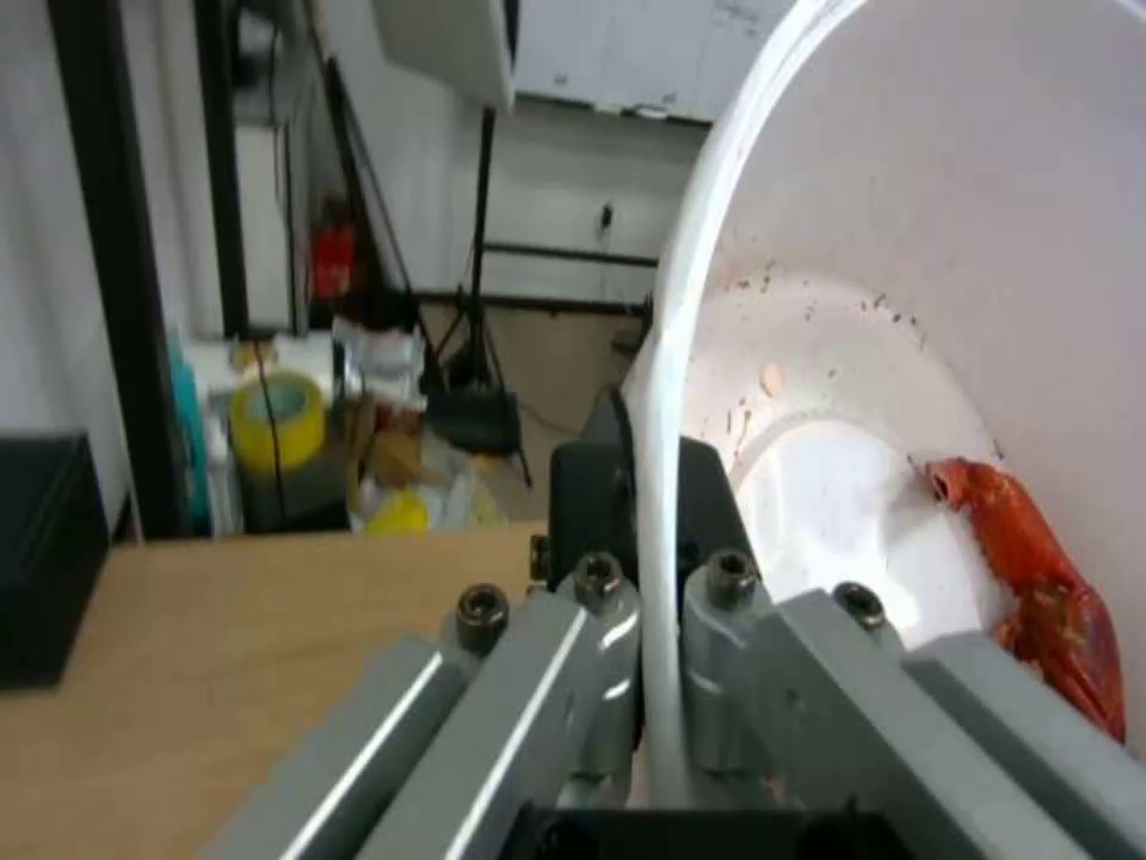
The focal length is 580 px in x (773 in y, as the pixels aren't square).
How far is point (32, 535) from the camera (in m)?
0.403
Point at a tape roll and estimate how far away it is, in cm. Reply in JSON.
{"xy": [296, 398], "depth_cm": 85.4}
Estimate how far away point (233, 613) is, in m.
0.504
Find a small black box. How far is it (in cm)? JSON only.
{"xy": [54, 527], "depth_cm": 41.9}
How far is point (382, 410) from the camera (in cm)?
169.8
